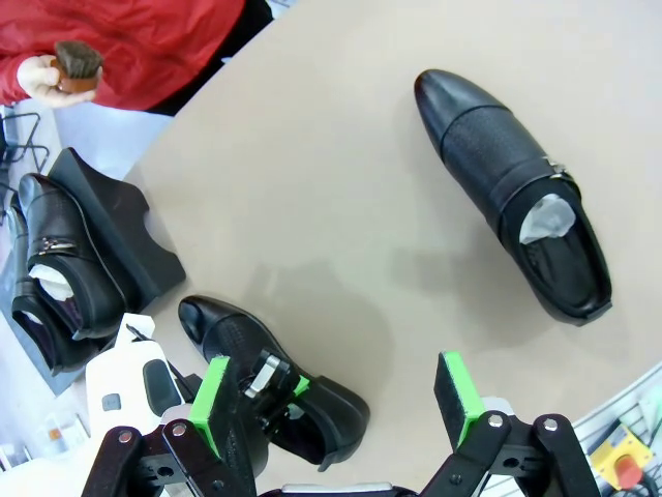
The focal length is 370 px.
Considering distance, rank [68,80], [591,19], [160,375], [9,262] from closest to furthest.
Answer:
[160,375]
[591,19]
[68,80]
[9,262]

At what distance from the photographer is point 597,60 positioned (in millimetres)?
290

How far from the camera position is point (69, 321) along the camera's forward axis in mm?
372

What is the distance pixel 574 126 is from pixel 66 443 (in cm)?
313.9

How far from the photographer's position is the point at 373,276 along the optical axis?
394 millimetres

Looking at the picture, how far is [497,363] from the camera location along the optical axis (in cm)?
35.3

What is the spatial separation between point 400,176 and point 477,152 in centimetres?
10.0

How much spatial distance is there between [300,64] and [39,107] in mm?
2926

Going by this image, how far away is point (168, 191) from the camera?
0.488 metres

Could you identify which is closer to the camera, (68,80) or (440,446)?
(440,446)

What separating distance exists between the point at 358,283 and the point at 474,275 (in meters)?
0.122

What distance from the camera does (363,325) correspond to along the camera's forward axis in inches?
15.80

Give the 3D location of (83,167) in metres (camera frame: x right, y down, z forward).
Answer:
(-0.328, -0.117, 0.412)

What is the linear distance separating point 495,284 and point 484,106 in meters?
0.172

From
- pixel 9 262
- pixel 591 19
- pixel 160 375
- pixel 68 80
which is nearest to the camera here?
pixel 160 375

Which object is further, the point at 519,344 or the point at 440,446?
the point at 440,446

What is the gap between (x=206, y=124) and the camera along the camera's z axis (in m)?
0.458

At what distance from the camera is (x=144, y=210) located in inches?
18.99

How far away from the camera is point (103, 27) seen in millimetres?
427

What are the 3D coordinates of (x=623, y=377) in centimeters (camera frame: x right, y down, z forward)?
(31.3, 13.1, 30.2)

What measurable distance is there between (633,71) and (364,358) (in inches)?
17.51

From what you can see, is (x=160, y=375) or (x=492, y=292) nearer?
(x=160, y=375)

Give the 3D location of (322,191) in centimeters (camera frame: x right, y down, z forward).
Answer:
(-1.0, -7.1, 40.8)
